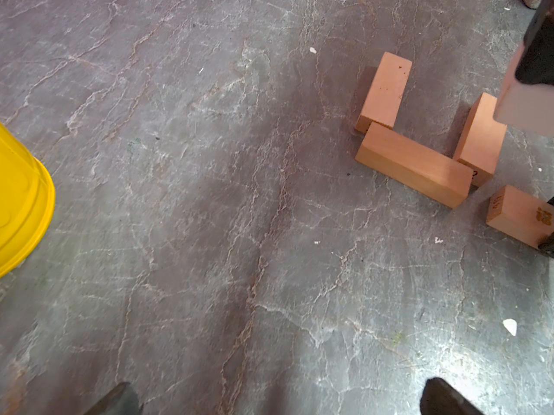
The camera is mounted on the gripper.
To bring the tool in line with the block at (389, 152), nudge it right.
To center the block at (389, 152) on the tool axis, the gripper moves 7.5 centimetres right and 4.1 centimetres up.
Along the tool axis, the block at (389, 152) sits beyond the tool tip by 13.9 centimetres.
